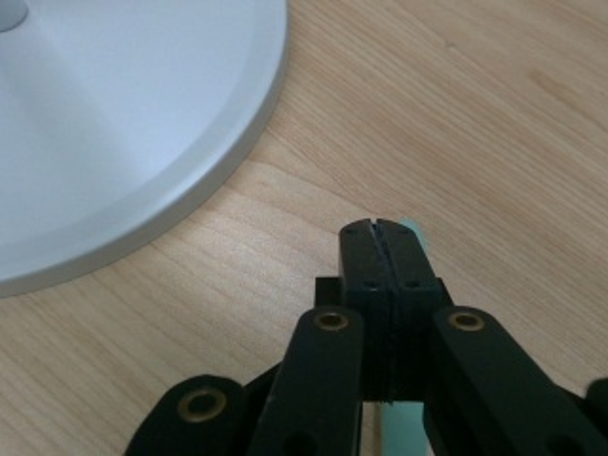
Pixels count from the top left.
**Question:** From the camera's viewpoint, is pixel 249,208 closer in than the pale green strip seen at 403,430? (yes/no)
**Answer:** no

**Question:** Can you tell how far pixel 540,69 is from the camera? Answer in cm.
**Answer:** Looks like 16.3 cm.

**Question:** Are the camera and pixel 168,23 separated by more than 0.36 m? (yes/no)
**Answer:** no

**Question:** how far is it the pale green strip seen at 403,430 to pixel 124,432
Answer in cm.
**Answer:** Estimated: 7.8 cm.

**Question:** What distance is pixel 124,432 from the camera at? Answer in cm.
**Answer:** 12.0 cm.

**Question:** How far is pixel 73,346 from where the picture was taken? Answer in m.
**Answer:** I'd say 0.128 m.

